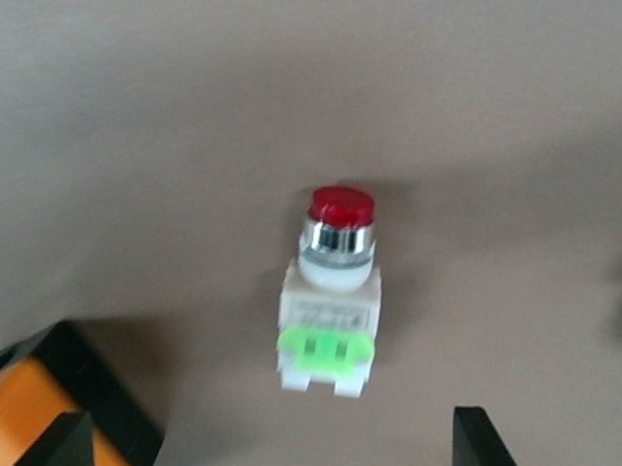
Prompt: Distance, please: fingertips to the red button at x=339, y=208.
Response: My estimate: 79 millimeters.

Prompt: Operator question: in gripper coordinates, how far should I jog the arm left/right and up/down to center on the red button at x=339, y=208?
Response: The gripper should go 19 millimeters to the right and 52 millimeters up.

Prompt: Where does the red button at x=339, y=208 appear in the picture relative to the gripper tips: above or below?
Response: The red button at x=339, y=208 appears above the gripper tips in the picture.

